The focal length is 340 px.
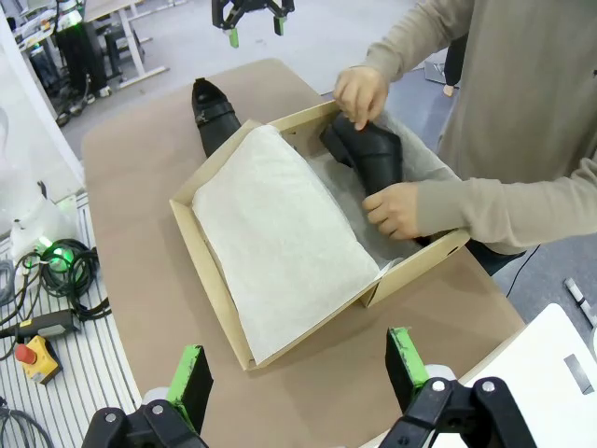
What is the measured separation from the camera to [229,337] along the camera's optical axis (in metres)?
0.464

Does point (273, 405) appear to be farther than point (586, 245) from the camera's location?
No

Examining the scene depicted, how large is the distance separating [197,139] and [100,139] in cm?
34.5

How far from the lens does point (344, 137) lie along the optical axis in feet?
1.776

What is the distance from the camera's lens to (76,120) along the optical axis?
7.356 feet

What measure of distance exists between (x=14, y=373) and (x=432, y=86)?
8.117 ft

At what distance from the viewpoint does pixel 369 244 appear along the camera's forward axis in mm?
536

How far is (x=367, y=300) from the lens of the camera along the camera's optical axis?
464 millimetres

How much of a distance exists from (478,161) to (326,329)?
1.237 feet

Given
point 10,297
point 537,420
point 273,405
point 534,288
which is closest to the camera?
point 537,420

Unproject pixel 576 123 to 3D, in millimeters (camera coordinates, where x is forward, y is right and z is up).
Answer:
(322, 376, 148)

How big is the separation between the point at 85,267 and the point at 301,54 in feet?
6.973

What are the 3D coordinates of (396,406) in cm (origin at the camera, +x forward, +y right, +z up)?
(40.5, 14.0, -23.1)

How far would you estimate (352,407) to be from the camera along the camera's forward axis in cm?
41.5

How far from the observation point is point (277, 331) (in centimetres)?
44.4

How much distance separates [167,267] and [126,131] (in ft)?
1.574

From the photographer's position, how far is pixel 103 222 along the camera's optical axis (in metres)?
0.662

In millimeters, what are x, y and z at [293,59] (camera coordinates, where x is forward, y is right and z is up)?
(2181, 1, 1233)

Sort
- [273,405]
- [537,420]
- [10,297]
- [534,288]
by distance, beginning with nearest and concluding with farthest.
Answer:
[537,420], [273,405], [10,297], [534,288]

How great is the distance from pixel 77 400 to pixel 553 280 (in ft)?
5.640

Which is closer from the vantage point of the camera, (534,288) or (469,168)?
(469,168)

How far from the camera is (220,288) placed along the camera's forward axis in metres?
0.531
